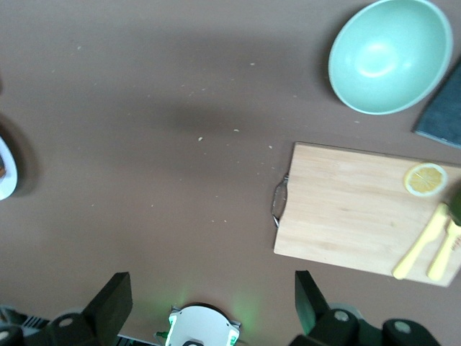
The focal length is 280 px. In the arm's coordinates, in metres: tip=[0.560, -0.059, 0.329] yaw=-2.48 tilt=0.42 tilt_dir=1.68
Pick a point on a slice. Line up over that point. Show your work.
Slice: at (426, 179)
Going straight down, the gripper lands at: (268, 120)
Gap right in the image ≈ 0.251 m
Gap up in the image ≈ -0.079 m
Image right, in the arm's axes = (cos(yaw), sin(yaw)) = (cos(-2.48), sin(-2.48)) = (-0.789, -0.614)
Image up, in the arm's axes = (-sin(yaw), cos(yaw)) = (0.614, -0.789)
Move = gap right · image right + gap up · image up = 0.251 · (-0.789, -0.614) + (-0.079) · (0.614, -0.789) = (-0.247, -0.092) m
Goal = tip + move = (0.560, -0.059) + (-0.247, -0.092) = (0.313, -0.151) m
Distance to move = √((-0.247)² + (-0.092)²) = 0.264 m
Lined up before moving (within 0.02 m)? 0.264 ≥ 0.02, so no
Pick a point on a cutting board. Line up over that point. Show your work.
Cutting board: at (351, 216)
Going straight down, the gripper lands at: (268, 120)
Gap right in the image ≈ 0.154 m
Gap up in the image ≈ -0.163 m
Image right, in the arm's axes = (cos(yaw), sin(yaw)) = (cos(-2.48), sin(-2.48)) = (-0.789, -0.614)
Image up, in the arm's axes = (-sin(yaw), cos(yaw)) = (0.614, -0.789)
Move = gap right · image right + gap up · image up = 0.154 · (-0.789, -0.614) + (-0.163) · (0.614, -0.789) = (-0.222, 0.034) m
Goal = tip + move = (0.560, -0.059) + (-0.222, 0.034) = (0.338, -0.025) m
Distance to move = √((-0.222)² + 0.034²) = 0.225 m
Lined up before moving (within 0.02 m)? 0.225 ≥ 0.02, so no
